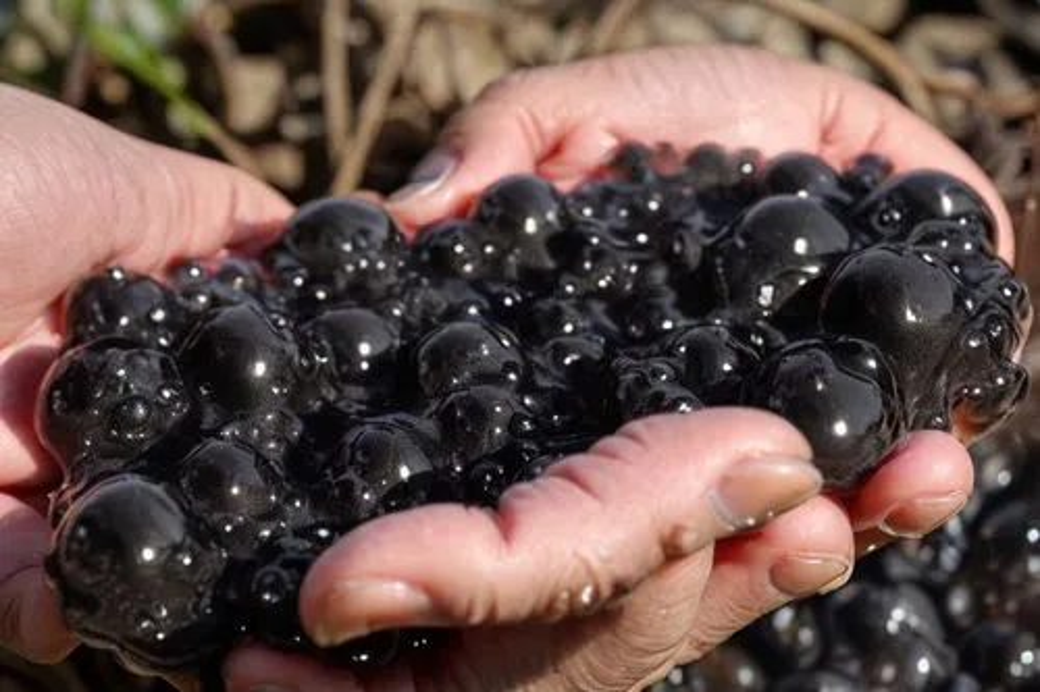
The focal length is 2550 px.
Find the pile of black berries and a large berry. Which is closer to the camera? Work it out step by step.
Pile of black berries: pixel (489, 370), depth ≈ 43.4 cm
Large berry: pixel (140, 574), depth ≈ 39.0 cm
Depths: 39.0 < 43.4
Closer: large berry
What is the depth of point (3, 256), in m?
0.47
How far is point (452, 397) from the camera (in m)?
0.42
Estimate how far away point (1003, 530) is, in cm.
53.7
